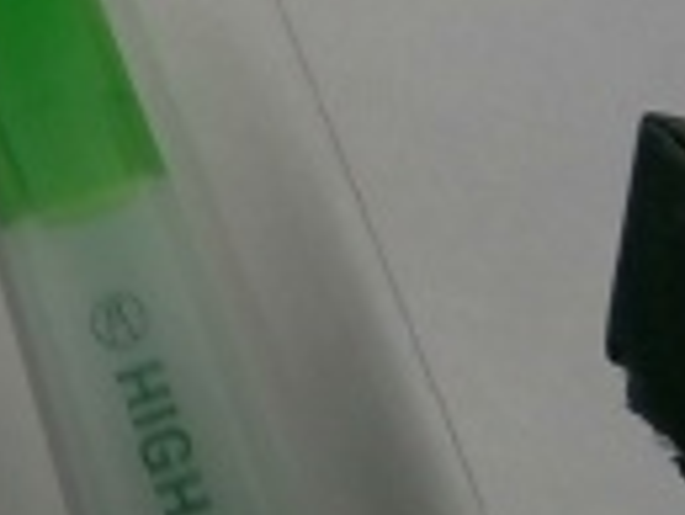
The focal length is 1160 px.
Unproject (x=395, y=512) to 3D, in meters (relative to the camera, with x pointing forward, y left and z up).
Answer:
(0.156, -0.006, -0.032)

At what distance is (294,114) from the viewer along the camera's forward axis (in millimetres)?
167

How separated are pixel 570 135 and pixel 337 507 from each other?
0.202 ft

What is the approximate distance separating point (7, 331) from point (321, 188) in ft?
0.157

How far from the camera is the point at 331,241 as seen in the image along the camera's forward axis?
0.163 metres

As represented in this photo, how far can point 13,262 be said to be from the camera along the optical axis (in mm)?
147

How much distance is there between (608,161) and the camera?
0.563ft

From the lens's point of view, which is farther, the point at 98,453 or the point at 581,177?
the point at 581,177

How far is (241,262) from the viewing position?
0.161 metres

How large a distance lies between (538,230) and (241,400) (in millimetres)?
47

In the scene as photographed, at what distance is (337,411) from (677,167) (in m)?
0.072

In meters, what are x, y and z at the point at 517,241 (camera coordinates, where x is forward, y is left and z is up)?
(0.167, -0.023, 0.003)

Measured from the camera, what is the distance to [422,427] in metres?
0.159

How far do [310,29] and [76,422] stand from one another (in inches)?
2.67

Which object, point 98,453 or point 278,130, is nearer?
point 98,453

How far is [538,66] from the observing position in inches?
6.85

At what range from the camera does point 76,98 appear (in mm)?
149

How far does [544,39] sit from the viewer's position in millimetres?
175

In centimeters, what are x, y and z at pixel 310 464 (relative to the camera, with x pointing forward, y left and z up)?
(15.5, 0.5, -2.6)

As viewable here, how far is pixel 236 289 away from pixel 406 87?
39mm
